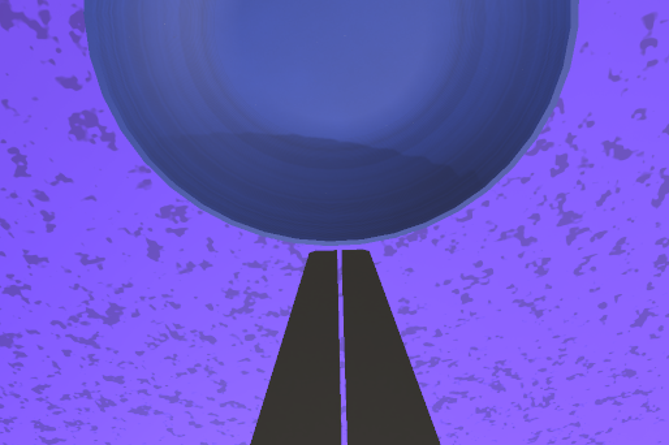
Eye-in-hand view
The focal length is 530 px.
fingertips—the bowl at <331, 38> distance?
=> 13.9 centimeters away.
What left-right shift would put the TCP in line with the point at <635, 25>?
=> It comes to 13.6 centimeters to the right.
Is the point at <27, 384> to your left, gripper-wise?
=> yep
